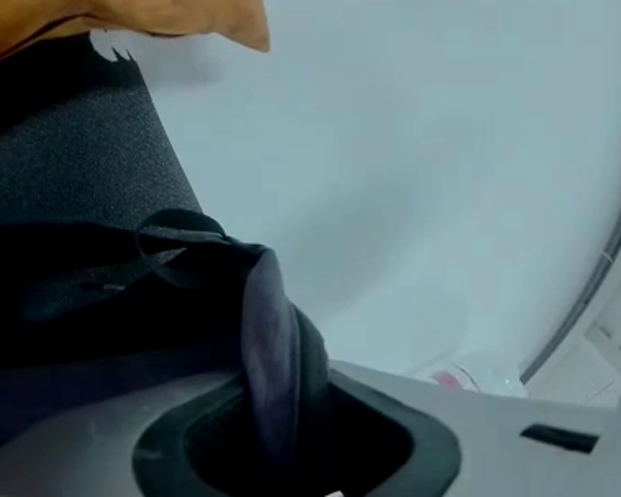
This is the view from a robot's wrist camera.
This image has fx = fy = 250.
depth to pixel (x=269, y=392): 8.6 cm
pixel (x=372, y=210) depth: 39.9 cm
nearer to lens (pixel (x=205, y=128) / pixel (x=418, y=235)): Pixel (x=205, y=128)
pixel (x=418, y=235) to pixel (x=205, y=128) dist: 40.1 cm
lens-to-pixel (x=181, y=92) distance: 24.3 cm
pixel (x=492, y=100) depth (from camera): 34.1 cm
range pixel (x=372, y=210) to pixel (x=492, y=100): 29.6 cm
pixel (x=459, y=350) depth estimate: 77.9 cm
